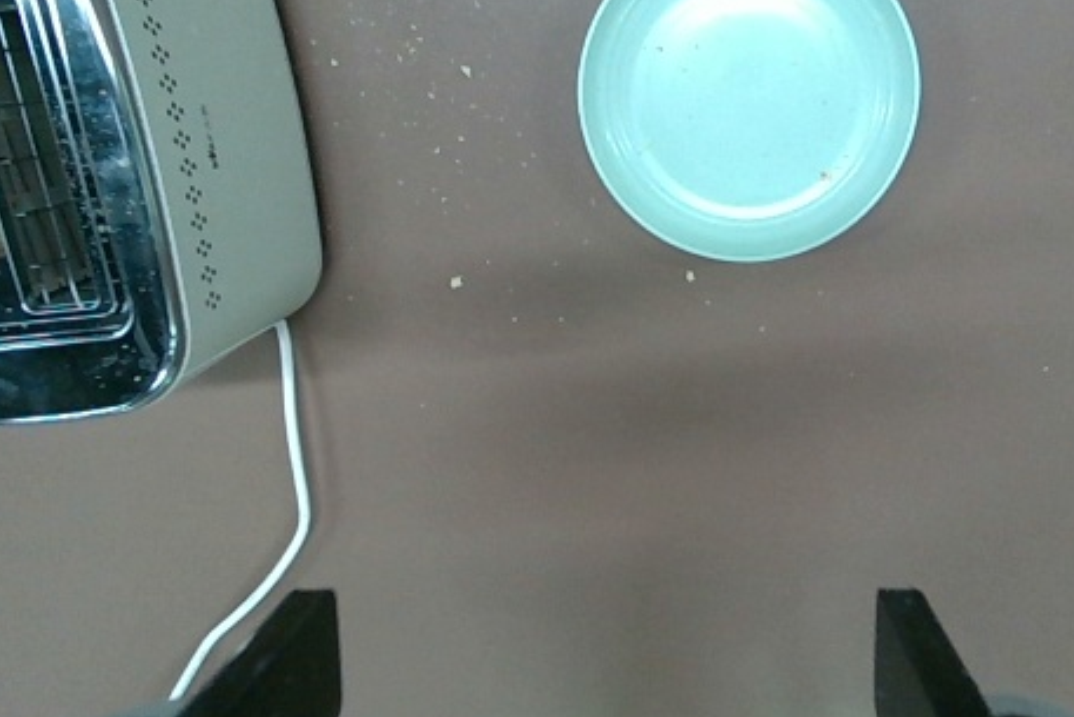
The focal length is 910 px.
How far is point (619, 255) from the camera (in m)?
0.58
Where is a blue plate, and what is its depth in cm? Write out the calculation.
Position in the image: (750, 78)
Edge pixels: (579, 89), (917, 89)
Size in pixels = 917 - 579 = 338 px
Actual size ≈ 19.8 cm
Distance = focal length × actual size / size in pixels = 910 × 19.8 / 338 = 53.3 cm
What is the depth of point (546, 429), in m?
0.61
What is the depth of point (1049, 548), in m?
0.62
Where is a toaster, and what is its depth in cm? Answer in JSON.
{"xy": [99, 36], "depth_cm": 38.4}
